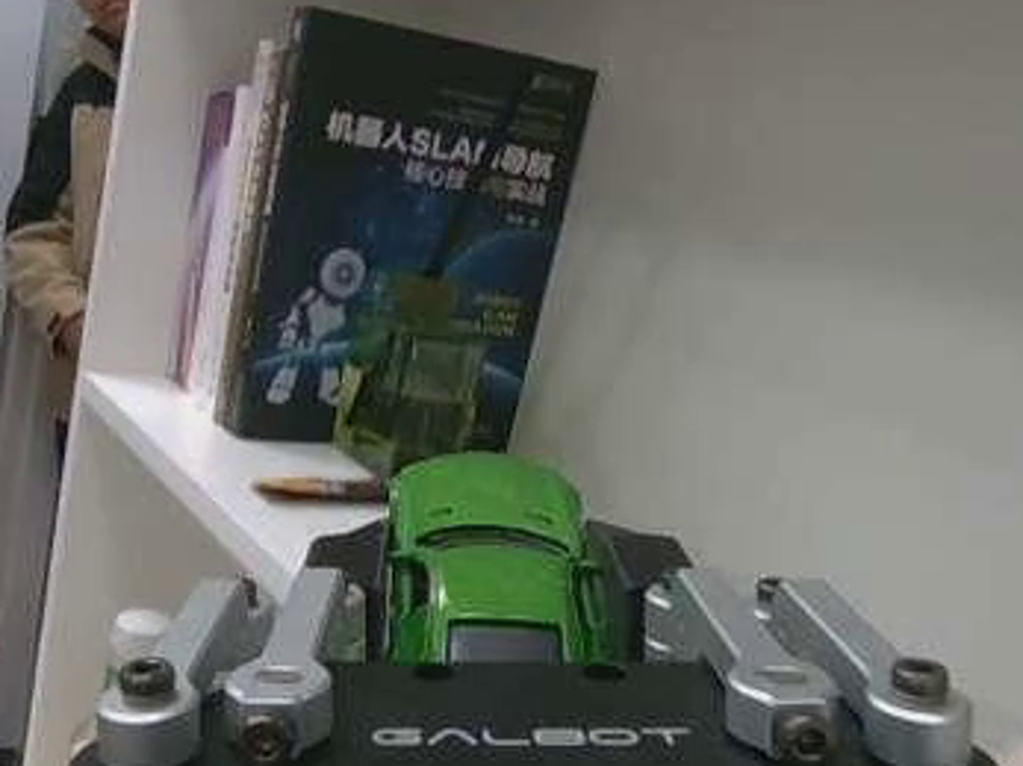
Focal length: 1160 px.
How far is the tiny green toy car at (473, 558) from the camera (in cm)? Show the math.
Actual span ≈ 3.6 cm
Edges: (390, 558), (594, 558)
Apparent span = 594 - 390 = 204 px
Depth = focal length · actual span / apparent span = 1160 · 3.6 / 204 = 20.5 cm
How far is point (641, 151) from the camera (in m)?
0.69
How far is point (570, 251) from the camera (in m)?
0.74
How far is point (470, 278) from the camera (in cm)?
73.3
